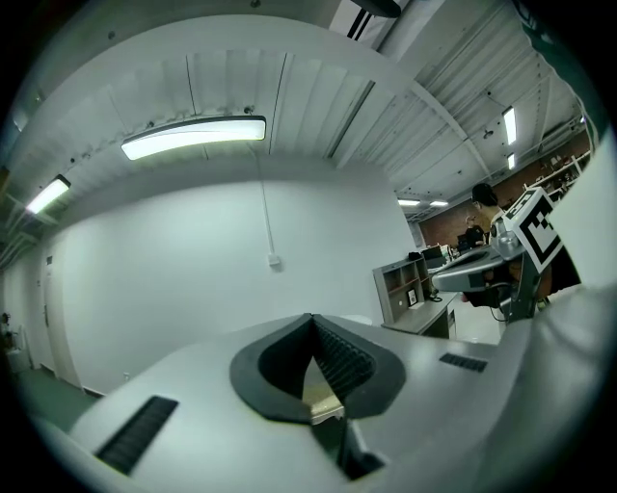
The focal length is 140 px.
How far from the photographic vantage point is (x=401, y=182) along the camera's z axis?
2.44 m

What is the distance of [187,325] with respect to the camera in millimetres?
812

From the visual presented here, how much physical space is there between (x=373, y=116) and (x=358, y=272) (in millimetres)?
1487

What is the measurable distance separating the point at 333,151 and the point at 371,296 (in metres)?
1.68

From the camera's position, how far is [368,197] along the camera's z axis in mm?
1642

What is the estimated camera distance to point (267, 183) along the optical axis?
129.7 centimetres

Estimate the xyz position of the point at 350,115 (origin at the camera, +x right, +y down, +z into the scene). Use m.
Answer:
(0.402, -1.271, 1.108)

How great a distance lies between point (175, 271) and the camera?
34.83 inches

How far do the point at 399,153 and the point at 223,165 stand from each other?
2.27m

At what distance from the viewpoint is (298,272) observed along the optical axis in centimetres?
117.6

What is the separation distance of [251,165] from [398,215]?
1.88 meters

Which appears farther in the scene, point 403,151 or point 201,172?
point 403,151

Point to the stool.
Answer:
[324,394]

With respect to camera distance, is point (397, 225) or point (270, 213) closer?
point (270, 213)

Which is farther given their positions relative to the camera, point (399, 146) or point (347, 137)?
point (399, 146)

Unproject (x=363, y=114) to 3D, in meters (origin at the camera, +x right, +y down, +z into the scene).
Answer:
(0.517, -1.240, 1.047)

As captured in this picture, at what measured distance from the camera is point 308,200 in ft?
4.50

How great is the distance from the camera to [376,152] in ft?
5.42
